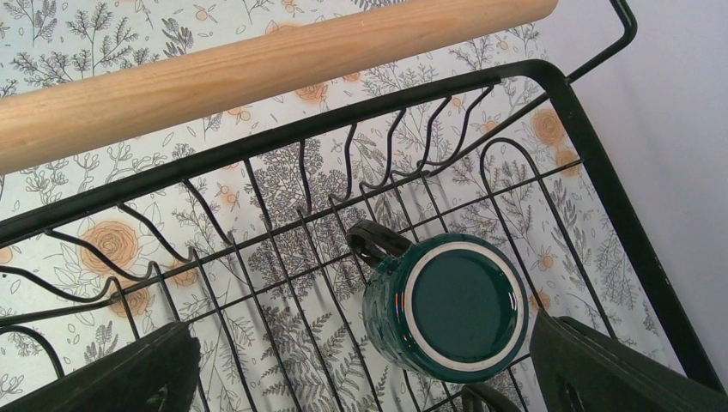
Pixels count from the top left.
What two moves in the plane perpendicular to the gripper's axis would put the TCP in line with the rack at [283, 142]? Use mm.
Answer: Left: 40 millimetres and up: 29 millimetres
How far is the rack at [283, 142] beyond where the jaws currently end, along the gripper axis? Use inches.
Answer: About 3 inches
